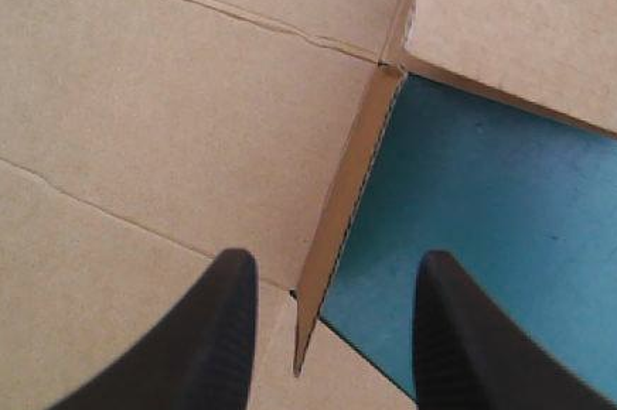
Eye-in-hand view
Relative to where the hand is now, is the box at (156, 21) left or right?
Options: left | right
left
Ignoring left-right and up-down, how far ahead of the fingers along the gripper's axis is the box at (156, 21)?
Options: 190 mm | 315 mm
190 mm
